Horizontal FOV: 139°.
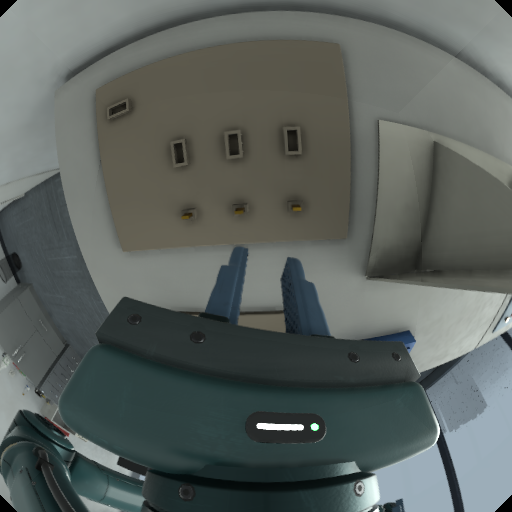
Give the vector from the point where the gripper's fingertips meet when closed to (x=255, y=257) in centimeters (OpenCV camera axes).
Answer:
(-0.7, -0.4, 9.2)

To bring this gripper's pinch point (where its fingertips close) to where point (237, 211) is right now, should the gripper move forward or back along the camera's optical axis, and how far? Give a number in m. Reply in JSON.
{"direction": "forward", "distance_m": 0.044}

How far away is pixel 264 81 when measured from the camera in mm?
151

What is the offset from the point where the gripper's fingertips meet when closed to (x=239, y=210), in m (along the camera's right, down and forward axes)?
(-0.022, -0.049, 0.045)

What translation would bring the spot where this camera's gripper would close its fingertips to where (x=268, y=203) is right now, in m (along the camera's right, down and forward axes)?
(0.006, -0.059, 0.055)

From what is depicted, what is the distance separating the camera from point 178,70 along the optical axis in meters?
0.14

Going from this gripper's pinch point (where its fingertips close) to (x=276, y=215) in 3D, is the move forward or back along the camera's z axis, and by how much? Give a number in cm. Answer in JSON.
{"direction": "forward", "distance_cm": 6.0}

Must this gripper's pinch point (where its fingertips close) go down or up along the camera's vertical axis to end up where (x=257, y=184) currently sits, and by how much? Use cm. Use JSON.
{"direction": "up", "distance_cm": 7.6}

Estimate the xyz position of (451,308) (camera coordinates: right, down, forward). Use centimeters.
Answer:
(38.2, 10.3, 27.7)

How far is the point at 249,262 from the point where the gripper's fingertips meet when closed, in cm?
9.6

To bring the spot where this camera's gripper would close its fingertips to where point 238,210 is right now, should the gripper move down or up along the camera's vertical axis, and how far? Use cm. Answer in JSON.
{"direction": "up", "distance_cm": 4.9}

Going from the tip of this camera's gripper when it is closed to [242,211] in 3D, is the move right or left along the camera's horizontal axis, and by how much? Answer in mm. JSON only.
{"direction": "left", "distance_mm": 19}

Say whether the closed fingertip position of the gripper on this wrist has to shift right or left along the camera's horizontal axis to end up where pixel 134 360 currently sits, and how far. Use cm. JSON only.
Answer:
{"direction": "left", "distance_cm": 3.8}

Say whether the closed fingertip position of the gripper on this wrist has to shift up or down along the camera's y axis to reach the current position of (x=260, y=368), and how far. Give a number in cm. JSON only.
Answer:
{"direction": "down", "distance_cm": 2.4}

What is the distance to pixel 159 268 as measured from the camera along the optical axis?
0.26 m

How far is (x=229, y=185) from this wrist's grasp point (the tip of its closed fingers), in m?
0.10

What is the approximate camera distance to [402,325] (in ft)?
0.96
